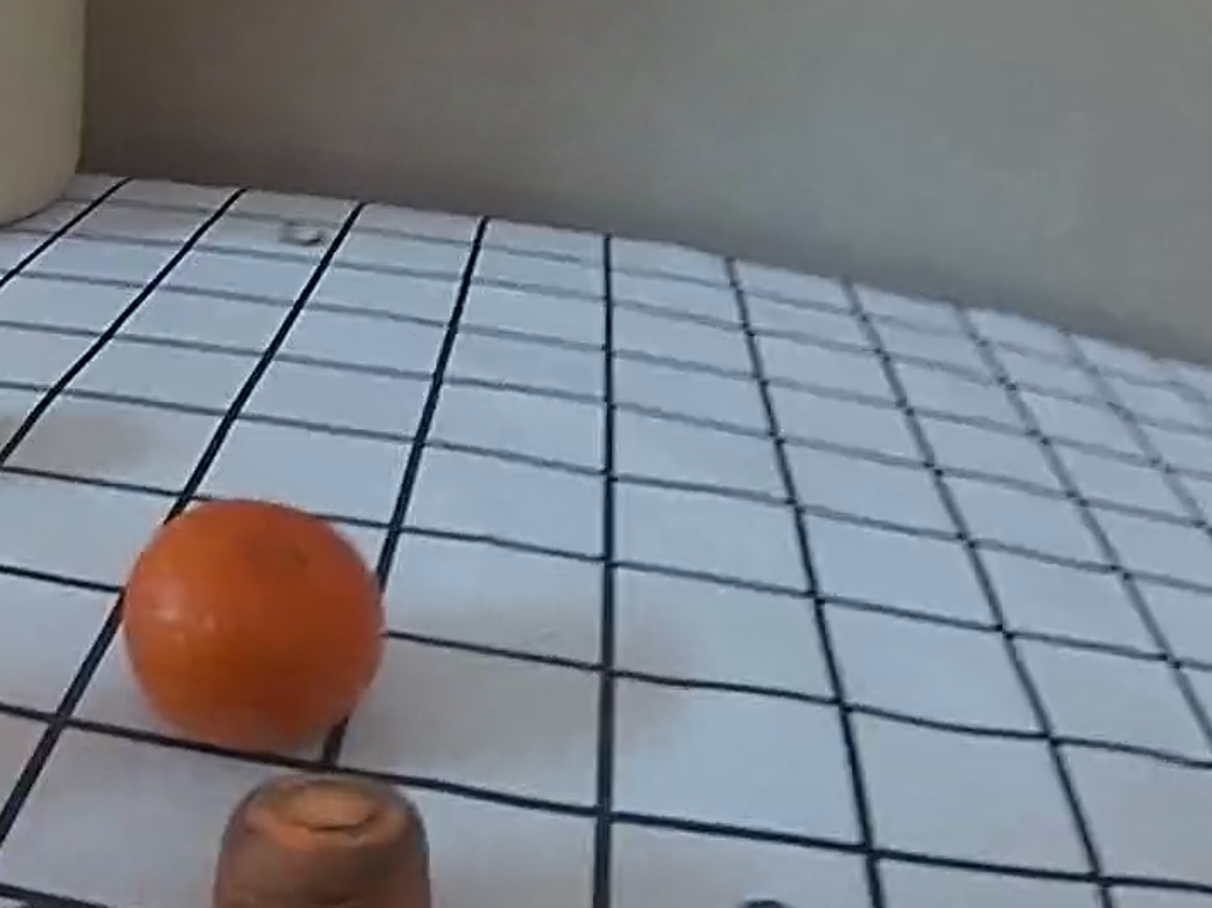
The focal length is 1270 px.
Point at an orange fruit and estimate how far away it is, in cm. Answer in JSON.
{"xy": [249, 610], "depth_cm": 19.7}
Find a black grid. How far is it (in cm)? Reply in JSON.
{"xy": [1120, 680], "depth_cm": 26.3}
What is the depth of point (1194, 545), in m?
0.324
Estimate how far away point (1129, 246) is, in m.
0.457
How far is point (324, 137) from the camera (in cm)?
48.5
